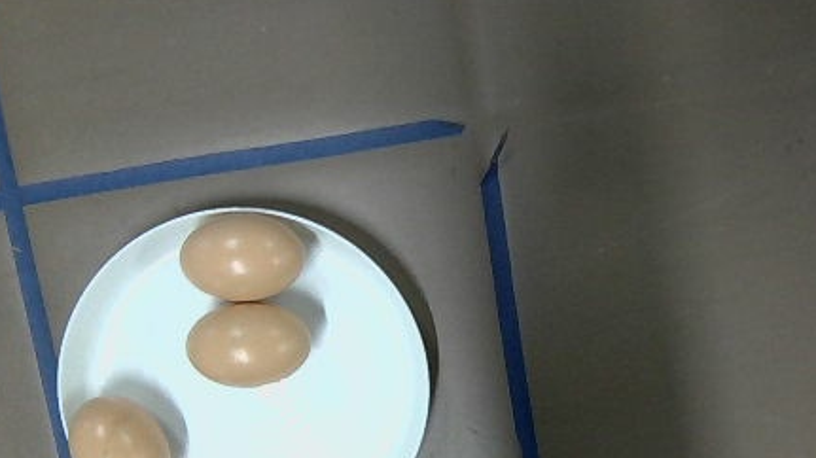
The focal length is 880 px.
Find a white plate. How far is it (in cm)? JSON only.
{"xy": [326, 440], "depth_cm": 45.5}
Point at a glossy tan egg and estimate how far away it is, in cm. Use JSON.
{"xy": [247, 345], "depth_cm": 40.6}
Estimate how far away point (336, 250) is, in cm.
43.5
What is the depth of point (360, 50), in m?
0.43
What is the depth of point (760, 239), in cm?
44.8
